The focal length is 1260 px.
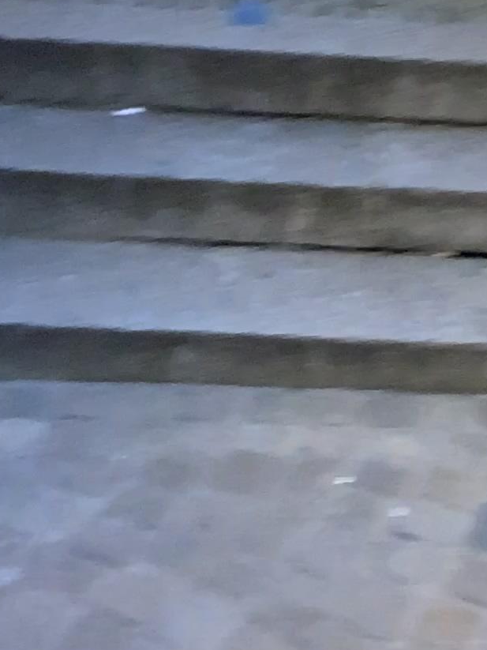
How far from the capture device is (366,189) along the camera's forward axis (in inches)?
91.6

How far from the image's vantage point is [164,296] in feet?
7.20

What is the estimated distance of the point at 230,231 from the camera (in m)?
2.33

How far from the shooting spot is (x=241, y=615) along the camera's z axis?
1713mm

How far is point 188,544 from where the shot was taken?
1.84m

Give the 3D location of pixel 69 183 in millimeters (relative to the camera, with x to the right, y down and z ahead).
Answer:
(-319, -262, 2348)

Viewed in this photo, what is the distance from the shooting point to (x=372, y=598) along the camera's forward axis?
1.74 m

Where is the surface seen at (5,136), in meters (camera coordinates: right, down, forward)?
(-0.44, -0.35, 2.34)

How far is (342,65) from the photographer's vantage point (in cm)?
250

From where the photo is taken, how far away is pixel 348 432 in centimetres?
206

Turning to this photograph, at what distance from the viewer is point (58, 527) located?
1877mm
